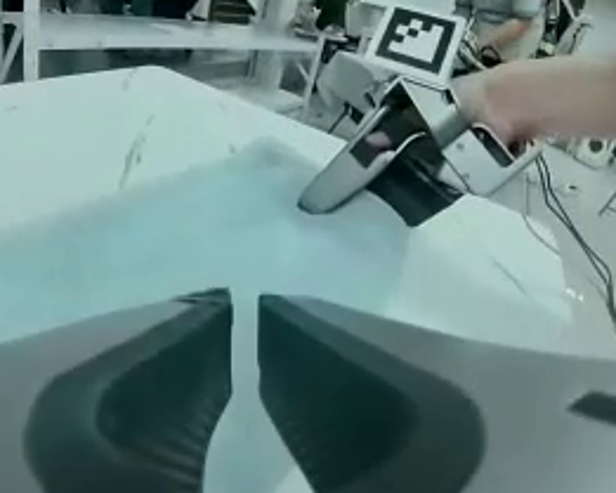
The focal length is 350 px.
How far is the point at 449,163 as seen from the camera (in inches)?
10.28

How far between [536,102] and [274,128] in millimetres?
328

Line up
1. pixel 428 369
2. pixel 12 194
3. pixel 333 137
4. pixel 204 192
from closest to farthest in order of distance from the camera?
pixel 428 369
pixel 12 194
pixel 204 192
pixel 333 137

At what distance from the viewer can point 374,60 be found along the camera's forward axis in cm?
25.0

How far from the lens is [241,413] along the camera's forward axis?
0.583ft

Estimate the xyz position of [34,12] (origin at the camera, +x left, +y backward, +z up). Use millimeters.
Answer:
(860, -741, 684)

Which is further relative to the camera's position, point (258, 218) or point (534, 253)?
point (534, 253)

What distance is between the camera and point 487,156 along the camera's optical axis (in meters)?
0.256

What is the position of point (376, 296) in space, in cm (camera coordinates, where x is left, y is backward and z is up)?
(-4.9, -26.9, -3.6)

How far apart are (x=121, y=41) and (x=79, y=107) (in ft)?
3.405

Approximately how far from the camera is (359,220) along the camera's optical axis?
0.342 metres

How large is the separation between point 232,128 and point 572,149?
4922mm

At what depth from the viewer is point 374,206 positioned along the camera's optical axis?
369 millimetres

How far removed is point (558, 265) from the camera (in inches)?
14.19

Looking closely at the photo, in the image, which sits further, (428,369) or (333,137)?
(333,137)

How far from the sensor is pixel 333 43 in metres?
2.503

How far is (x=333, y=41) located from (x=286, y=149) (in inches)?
98.03

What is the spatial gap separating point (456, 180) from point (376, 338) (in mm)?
208

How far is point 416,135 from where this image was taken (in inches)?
10.12

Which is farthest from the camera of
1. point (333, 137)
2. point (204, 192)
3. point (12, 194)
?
point (333, 137)

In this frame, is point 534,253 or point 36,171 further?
point 534,253

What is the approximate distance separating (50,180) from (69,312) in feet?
0.481

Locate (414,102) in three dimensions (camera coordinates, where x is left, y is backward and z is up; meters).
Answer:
(-0.080, -0.242, 0.099)
